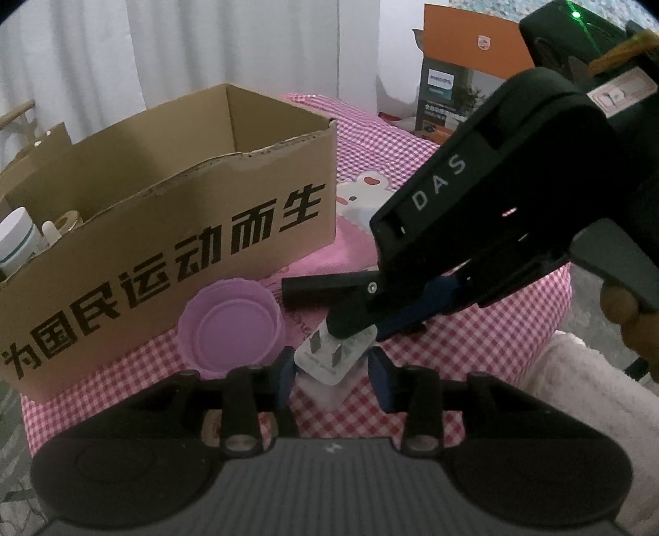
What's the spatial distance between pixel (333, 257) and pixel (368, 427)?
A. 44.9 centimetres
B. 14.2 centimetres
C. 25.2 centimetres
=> B
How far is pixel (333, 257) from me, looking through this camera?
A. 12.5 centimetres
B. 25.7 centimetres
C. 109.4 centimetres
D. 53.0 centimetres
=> B
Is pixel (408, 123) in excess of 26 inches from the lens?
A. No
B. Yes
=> B
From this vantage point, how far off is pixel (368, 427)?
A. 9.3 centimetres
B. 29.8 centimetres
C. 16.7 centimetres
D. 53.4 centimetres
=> C
